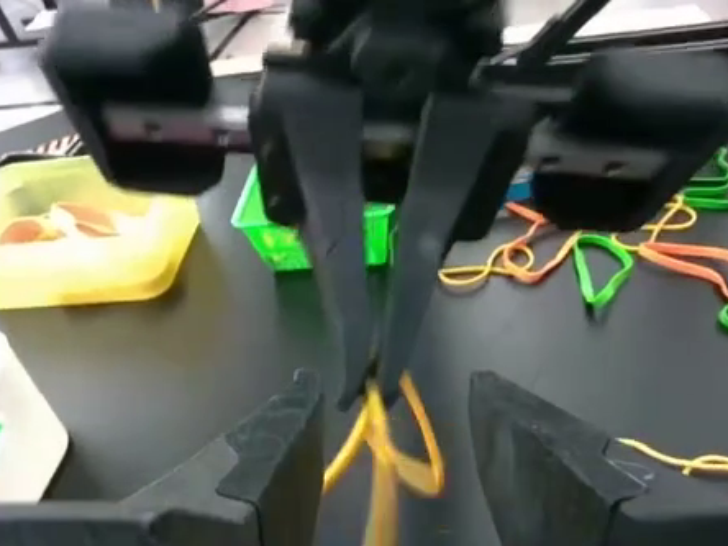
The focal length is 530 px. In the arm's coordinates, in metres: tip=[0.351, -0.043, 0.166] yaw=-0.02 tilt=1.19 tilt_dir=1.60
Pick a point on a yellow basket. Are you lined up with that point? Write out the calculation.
Yellow basket: pixel (71, 271)
Where the gripper would land if it went straight down: below the image
Gap right in the image ≈ -0.236 m
Gap up in the image ≈ 0.235 m
Image right, in the arm's axes = (cos(yaw), sin(yaw)) = (cos(-0.02), sin(-0.02)) = (1.000, -0.020)
Image up, in the arm's axes = (-sin(yaw), cos(yaw)) = (0.020, 1.000)
Move = gap right · image right + gap up · image up = -0.236 · (1.000, -0.020) + 0.235 · (0.020, 1.000) = (-0.231, 0.240) m
Goal = tip + move = (0.351, -0.043) + (-0.231, 0.240) = (0.120, 0.197) m
Length of the move = √((-0.231)² + 0.240²) = 0.333 m
Lined up (within 0.02 m)? 0.333 ≥ 0.02, so no
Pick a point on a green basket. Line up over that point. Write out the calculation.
Green basket: pixel (277, 246)
Where the gripper would land if it went straight down: below the image
Gap right in the image ≈ -0.081 m
Gap up in the image ≈ 0.241 m
Image right, in the arm's axes = (cos(yaw), sin(yaw)) = (cos(-0.02), sin(-0.02)) = (1.000, -0.020)
Image up, in the arm's axes = (-sin(yaw), cos(yaw)) = (0.020, 1.000)
Move = gap right · image right + gap up · image up = -0.081 · (1.000, -0.020) + 0.241 · (0.020, 1.000) = (-0.076, 0.243) m
Goal = tip + move = (0.351, -0.043) + (-0.076, 0.243) = (0.275, 0.200) m
Length of the move = √((-0.076)² + 0.243²) = 0.255 m
Lined up already (within 0.02 m)? 0.255 ≥ 0.02, so no
